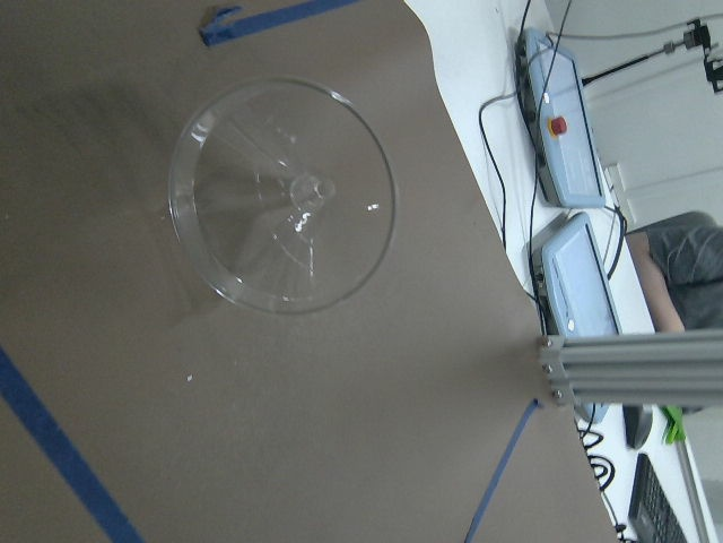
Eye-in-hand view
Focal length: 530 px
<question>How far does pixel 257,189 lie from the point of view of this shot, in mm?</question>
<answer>approx. 312mm</answer>
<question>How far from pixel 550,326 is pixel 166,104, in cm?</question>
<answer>approx. 66.3cm</answer>
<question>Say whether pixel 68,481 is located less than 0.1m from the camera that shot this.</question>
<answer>nope</answer>
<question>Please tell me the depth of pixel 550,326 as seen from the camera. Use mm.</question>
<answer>approx. 790mm</answer>
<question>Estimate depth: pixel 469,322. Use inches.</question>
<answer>approx. 18.1in</answer>
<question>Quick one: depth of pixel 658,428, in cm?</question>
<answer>approx. 117.0cm</answer>
